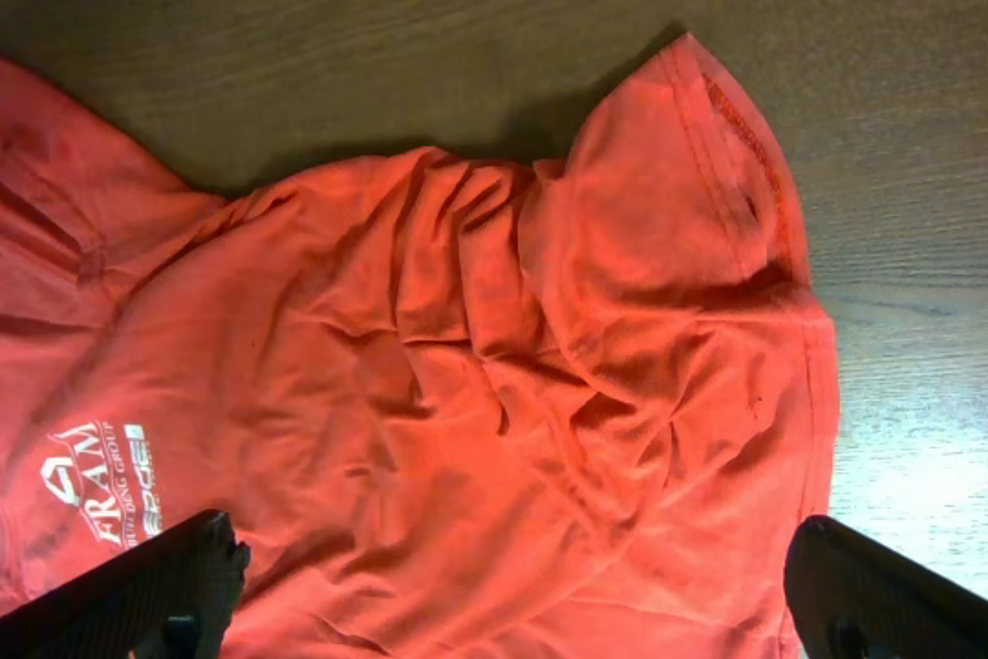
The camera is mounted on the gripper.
### Tell me whether the shirt near <480, 403> sits left of the fingers. Answer yes or no.
yes

### Would a 50cm advance of the TCP along its approach vector fall short of the shirt near <480, 403>? Answer yes or no.
no

